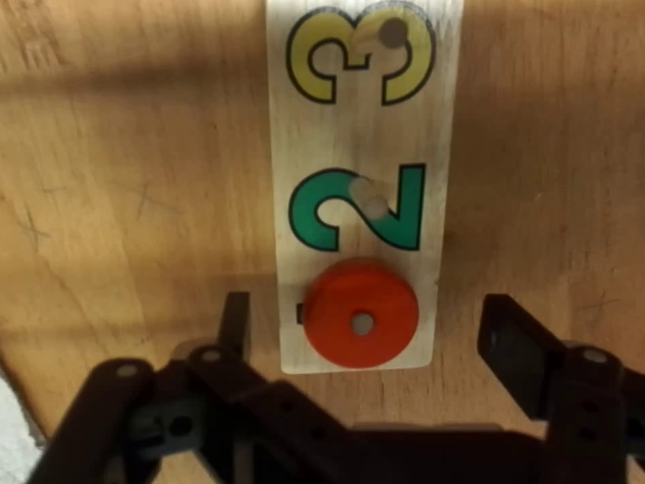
will need to grip the red disc, how wide is it
[centimetres] A rough figure will do.
Answer:
4
Tell me the distance from the viewpoint to the red disc. [centimetres] A rough figure will do.
Answer:
16
Where along the depth axis is the narrow wooden peg board, counting from the camera (centimetres)? A rough figure will do.
Answer:
16
